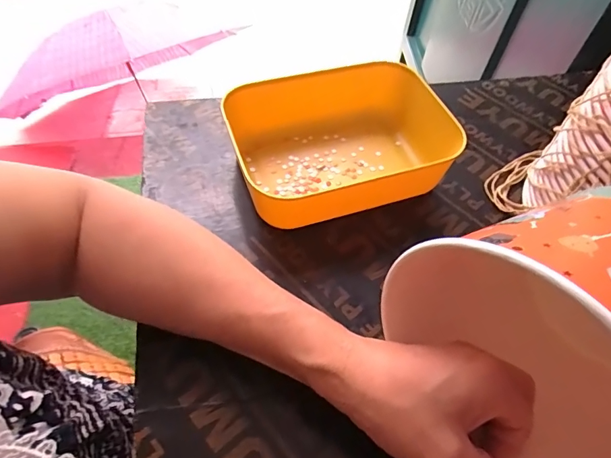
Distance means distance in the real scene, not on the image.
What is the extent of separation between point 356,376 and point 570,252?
0.392 ft

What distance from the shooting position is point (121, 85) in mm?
2239

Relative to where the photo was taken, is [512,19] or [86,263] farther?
[512,19]

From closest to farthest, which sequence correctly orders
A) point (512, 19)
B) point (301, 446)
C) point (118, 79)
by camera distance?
point (301, 446), point (512, 19), point (118, 79)

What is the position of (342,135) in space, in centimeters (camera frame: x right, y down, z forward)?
(3.9, -9.7, 43.4)

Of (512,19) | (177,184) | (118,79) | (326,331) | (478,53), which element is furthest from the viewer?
(118,79)

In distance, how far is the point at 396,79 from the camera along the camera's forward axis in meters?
0.416

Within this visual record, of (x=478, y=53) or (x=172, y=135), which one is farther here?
(x=478, y=53)

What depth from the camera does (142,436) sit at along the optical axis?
10.40 inches

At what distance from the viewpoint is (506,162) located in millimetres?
426

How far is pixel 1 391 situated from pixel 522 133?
48.9 centimetres

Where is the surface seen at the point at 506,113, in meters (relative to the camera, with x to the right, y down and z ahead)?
(0.228, -0.131, 0.476)

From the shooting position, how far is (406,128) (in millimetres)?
432

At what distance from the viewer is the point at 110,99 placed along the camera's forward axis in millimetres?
2225

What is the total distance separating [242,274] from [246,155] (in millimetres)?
172

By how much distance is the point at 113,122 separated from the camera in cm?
196.2

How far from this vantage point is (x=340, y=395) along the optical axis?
0.227m

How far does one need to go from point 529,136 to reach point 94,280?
43.5 centimetres

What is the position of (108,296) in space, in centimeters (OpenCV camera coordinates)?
(-12.8, 4.4, 27.3)

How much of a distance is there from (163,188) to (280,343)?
0.208 m

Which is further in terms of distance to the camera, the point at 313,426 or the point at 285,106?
the point at 285,106

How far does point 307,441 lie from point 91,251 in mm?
183

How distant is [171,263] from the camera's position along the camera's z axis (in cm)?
26.3
